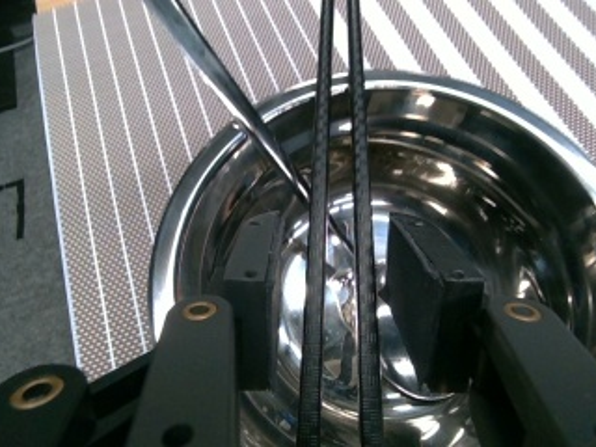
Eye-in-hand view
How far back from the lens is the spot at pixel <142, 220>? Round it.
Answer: That's 18cm.
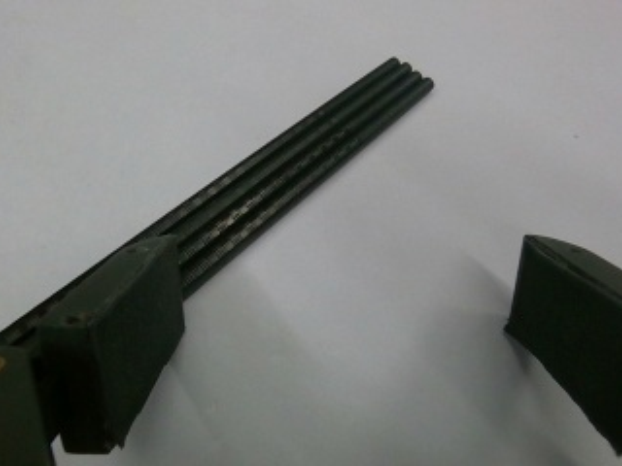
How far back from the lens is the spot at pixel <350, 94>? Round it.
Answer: That's 13cm.
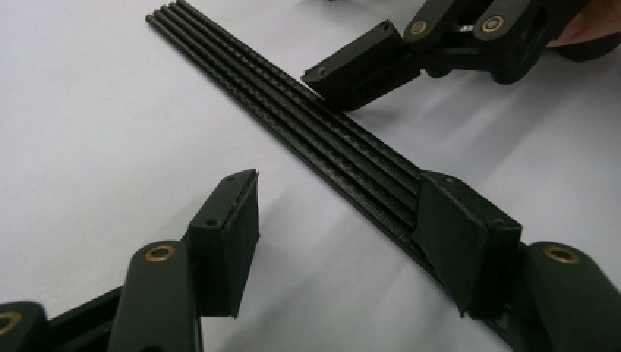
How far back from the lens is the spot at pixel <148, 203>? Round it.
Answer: That's 12cm.
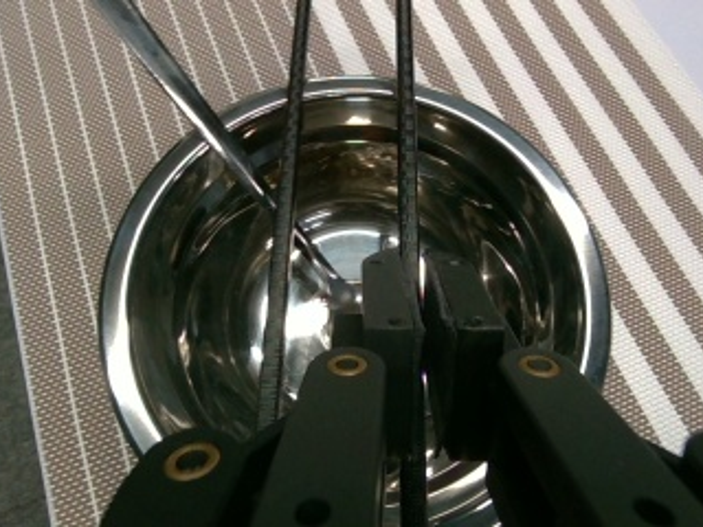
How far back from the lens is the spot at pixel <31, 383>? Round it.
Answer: That's 17cm.
